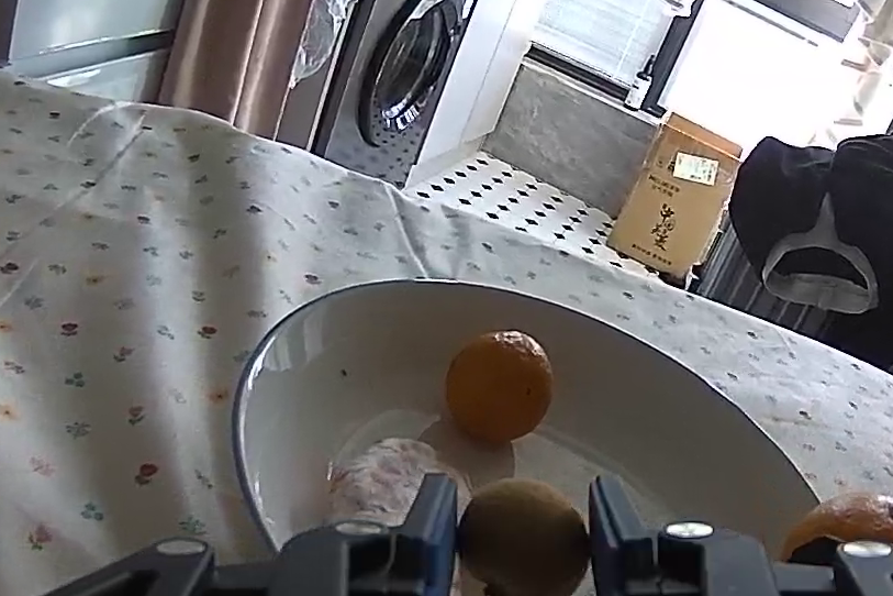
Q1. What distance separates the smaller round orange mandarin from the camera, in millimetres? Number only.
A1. 282

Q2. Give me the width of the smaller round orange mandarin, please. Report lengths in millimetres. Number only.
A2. 41

